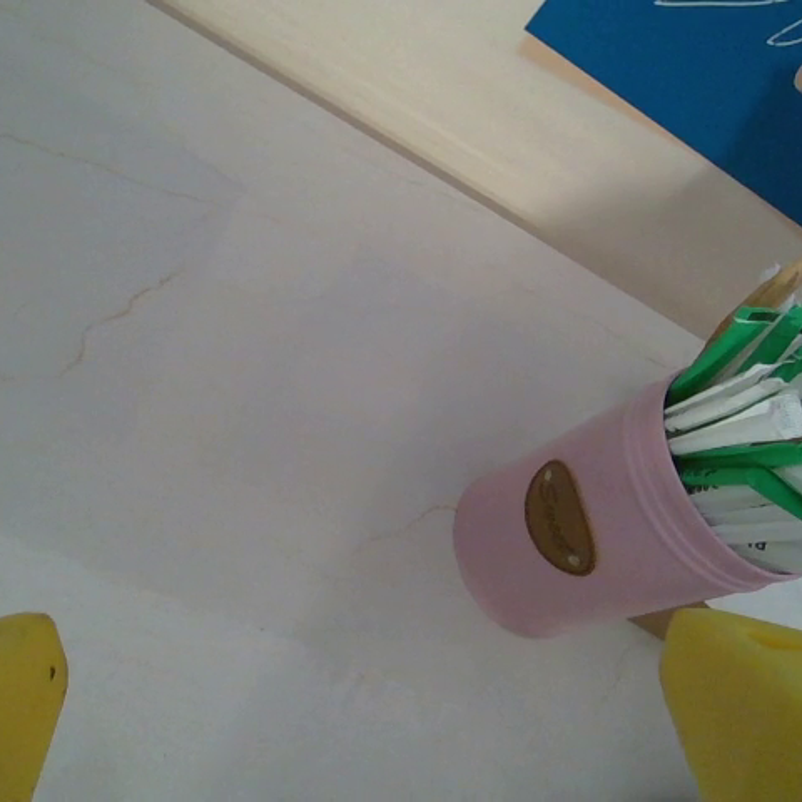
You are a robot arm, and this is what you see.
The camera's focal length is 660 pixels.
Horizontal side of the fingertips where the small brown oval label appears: right
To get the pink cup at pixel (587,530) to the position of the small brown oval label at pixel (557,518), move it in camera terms 1.0 cm left, 0.3 cm up and 1.5 cm forward.
